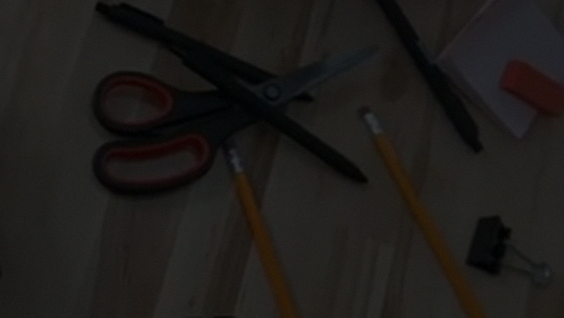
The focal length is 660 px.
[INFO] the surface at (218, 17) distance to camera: 43 cm
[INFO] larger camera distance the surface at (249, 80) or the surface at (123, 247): the surface at (249, 80)
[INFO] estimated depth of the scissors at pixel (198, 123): 40 cm
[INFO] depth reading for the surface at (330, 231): 41 cm
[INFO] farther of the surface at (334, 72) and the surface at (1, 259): the surface at (334, 72)
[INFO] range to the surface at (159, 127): 39 cm
